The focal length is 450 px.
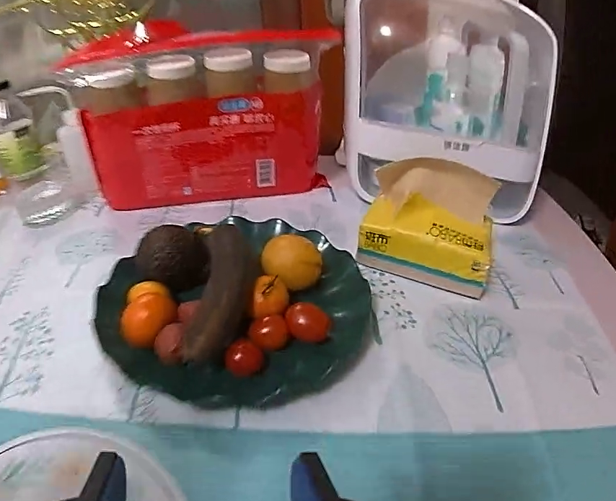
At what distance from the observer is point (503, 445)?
286 millimetres

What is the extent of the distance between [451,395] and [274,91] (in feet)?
1.226

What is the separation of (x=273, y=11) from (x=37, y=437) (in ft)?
2.176

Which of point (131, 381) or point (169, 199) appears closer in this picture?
point (131, 381)

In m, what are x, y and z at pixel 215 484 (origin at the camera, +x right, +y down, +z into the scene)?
(-0.056, 0.149, 0.249)

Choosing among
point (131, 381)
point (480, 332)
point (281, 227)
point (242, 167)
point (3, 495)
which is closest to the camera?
point (3, 495)

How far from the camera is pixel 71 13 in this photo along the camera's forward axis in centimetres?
57.9

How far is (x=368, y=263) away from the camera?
0.456 meters

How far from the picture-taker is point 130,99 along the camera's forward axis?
0.463 m

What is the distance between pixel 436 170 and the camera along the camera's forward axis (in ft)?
1.375

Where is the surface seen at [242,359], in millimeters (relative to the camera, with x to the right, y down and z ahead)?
(-47, 79, 313)

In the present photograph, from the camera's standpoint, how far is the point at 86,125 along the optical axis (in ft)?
1.540

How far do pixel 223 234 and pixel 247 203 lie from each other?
0.185 m

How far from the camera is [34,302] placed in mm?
391

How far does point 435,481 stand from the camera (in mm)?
261

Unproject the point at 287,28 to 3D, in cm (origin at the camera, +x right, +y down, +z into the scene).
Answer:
(-1.4, -35.7, 64.6)

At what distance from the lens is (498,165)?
0.498m

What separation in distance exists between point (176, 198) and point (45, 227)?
18.5 cm

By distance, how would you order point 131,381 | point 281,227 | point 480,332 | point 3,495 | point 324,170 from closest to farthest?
1. point 3,495
2. point 131,381
3. point 480,332
4. point 281,227
5. point 324,170

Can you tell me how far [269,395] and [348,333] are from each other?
9.0 centimetres

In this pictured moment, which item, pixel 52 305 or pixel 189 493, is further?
pixel 52 305

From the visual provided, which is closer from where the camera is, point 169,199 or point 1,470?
point 1,470

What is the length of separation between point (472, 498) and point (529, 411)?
0.100 metres
